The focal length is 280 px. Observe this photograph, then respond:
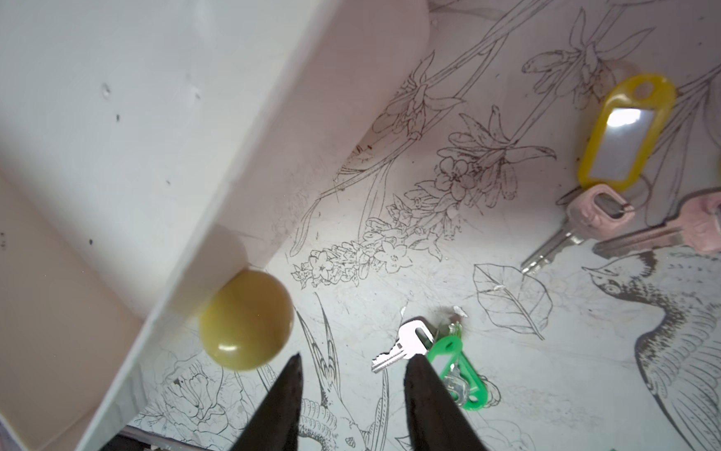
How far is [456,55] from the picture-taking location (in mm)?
138

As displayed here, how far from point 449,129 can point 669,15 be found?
0.091 metres

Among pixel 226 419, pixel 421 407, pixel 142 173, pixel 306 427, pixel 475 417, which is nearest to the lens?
pixel 421 407

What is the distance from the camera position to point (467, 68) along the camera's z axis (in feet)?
0.452

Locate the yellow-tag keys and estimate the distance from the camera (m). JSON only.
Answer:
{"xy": [626, 133], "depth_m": 0.117}

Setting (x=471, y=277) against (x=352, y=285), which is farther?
(x=352, y=285)

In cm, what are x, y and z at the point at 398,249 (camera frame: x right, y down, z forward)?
(2.3, 1.3, 17.2)

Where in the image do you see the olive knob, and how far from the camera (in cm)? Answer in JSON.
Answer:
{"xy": [246, 320], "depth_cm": 8.2}

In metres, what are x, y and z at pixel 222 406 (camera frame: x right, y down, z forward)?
(-0.129, 0.157, 0.265)

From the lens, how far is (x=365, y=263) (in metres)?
0.181

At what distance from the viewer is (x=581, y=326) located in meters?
0.149

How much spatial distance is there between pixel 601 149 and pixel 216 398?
1.095 ft

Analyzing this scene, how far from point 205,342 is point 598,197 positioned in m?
0.171

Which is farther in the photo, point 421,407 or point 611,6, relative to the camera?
point 611,6

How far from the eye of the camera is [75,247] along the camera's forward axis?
142 mm

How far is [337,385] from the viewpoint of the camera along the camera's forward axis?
8.33 inches

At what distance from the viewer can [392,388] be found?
0.196 meters

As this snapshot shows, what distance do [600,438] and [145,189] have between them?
10.04 inches

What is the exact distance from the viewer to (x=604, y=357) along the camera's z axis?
148mm
